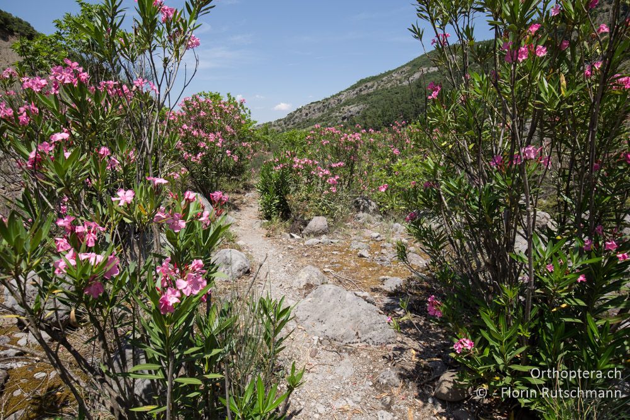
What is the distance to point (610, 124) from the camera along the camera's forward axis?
1.75 metres

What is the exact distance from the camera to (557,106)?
1.55m

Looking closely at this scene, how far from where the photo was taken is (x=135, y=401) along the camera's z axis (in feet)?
4.91

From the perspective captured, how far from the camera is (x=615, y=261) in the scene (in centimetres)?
147

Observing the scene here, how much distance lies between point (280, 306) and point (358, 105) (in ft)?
175

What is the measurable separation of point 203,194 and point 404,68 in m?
58.8

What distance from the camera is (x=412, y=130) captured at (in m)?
2.88

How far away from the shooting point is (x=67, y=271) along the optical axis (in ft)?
3.32

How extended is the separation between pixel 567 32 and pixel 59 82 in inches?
105

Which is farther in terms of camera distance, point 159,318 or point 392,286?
point 392,286

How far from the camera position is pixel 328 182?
6.41 m

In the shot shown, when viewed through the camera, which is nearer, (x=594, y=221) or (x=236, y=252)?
(x=594, y=221)

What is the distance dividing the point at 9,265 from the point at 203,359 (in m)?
0.94

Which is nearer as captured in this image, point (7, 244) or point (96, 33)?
point (7, 244)

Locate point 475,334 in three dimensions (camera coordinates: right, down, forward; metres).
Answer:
(1.02, 0.79, 1.94)

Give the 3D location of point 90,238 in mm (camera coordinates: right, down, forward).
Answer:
(-852, 108, 1155)

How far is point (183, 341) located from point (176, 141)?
162cm

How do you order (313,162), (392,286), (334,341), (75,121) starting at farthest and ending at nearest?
(313,162) > (392,286) > (334,341) > (75,121)

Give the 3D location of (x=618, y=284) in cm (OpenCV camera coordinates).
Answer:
(150, 37, 150)

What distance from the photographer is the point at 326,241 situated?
4969mm

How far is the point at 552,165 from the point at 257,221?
4.93 meters

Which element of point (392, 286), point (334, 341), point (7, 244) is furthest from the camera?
point (392, 286)

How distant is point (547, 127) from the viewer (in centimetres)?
188
